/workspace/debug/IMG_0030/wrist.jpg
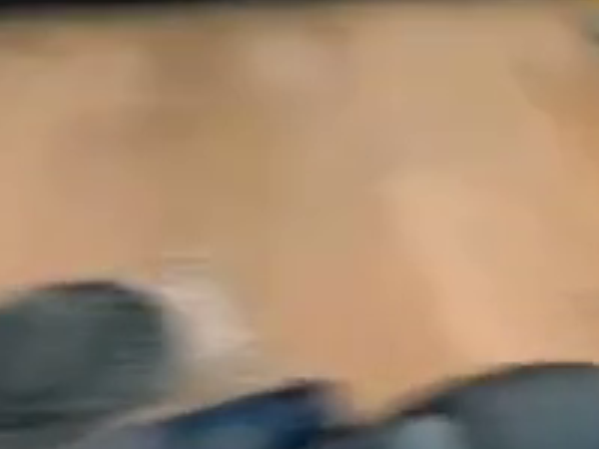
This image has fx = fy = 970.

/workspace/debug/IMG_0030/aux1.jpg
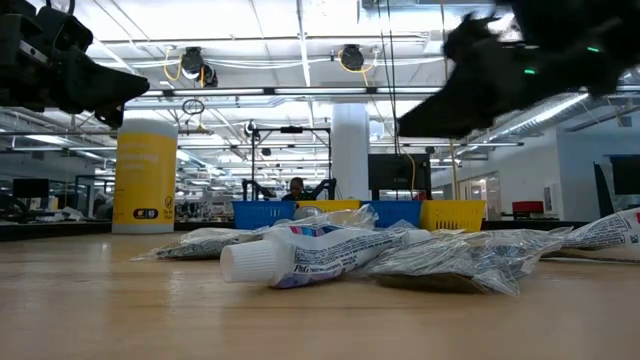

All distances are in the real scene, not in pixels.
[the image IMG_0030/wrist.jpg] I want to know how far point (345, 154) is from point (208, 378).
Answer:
16.0 cm.
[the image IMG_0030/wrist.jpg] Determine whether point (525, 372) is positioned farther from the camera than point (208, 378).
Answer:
No.
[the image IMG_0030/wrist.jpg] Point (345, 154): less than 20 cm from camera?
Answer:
No.
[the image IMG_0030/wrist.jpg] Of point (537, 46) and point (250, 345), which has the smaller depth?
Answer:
Point (250, 345).
